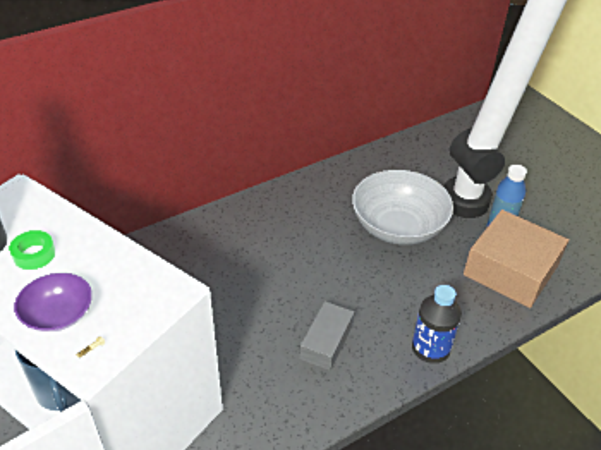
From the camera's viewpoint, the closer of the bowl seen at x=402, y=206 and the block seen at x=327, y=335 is the block.
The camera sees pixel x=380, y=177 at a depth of 136.8 cm.
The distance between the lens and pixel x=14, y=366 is 108.3 cm.
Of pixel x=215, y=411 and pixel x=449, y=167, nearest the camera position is pixel x=215, y=411.
